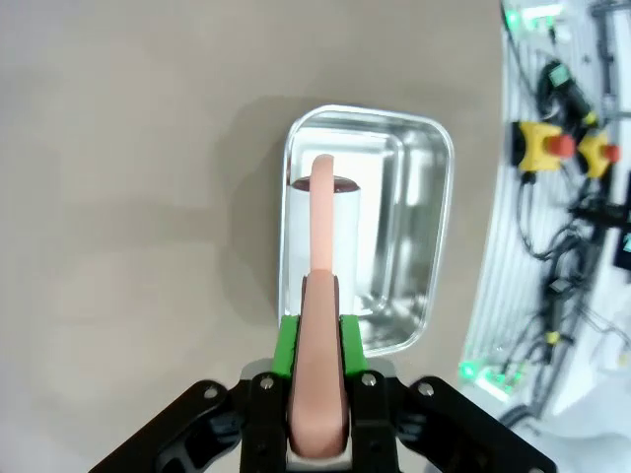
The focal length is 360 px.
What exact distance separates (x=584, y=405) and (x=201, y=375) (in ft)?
6.942

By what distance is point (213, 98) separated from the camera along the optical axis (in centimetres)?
23.7

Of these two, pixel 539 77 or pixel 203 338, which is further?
pixel 539 77

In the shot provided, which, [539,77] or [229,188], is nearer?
[229,188]

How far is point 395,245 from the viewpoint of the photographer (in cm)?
31.2

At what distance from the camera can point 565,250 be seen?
635 mm

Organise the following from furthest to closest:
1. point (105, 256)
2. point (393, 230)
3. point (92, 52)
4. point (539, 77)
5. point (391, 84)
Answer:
1. point (539, 77)
2. point (393, 230)
3. point (391, 84)
4. point (105, 256)
5. point (92, 52)

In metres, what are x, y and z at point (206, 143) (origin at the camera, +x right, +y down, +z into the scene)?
(-0.078, -0.071, 0.244)

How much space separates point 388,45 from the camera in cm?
26.8

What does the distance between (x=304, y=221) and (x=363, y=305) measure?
155mm

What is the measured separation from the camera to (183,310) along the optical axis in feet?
0.893

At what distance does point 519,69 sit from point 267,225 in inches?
20.70

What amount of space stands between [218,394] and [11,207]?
0.780 ft

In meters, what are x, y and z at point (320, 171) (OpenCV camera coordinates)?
(0.003, -0.033, 0.164)

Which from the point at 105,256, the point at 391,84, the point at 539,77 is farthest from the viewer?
the point at 539,77

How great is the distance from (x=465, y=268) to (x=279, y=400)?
31.5 centimetres

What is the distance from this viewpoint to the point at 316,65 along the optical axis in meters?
0.254

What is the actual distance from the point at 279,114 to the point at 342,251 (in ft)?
0.406

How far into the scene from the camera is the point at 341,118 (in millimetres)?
245

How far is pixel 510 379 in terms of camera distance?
1.956 ft

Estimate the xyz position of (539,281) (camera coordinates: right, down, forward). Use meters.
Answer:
(0.471, 0.082, 0.643)

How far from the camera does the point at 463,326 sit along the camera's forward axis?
0.385 m

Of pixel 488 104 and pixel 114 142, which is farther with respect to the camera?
pixel 488 104
